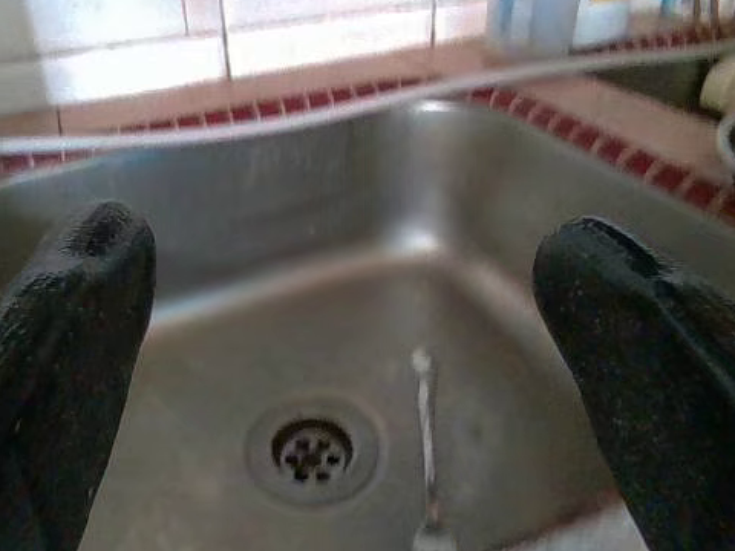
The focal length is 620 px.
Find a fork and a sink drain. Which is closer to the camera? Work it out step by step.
Fork: pixel (434, 545), depth ~ 32.0 cm
Sink drain: pixel (311, 447), depth ~ 37.1 cm
Depths: 32.0 < 37.1
Answer: fork
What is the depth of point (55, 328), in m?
0.066
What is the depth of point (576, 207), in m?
0.384
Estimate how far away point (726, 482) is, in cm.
6.2
